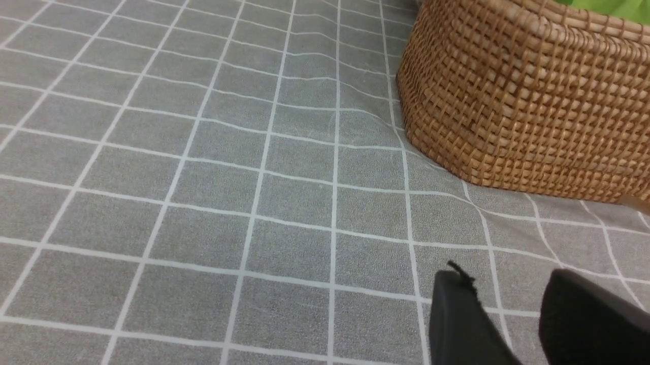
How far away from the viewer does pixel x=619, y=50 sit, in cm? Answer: About 26.0 cm from the camera.
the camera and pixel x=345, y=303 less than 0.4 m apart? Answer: yes
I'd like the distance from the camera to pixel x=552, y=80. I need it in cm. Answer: Roughly 27.3 cm.
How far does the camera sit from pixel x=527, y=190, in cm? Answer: It's 33.3 cm away.
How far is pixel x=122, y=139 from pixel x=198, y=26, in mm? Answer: ~159 mm
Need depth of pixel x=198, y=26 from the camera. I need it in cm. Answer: Somewhere near 39.7 cm.
